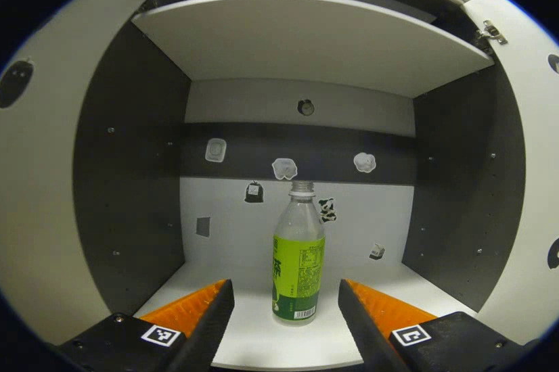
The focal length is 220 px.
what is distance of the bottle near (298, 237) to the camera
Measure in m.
0.223 m
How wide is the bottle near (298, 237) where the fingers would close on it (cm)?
5.6 cm
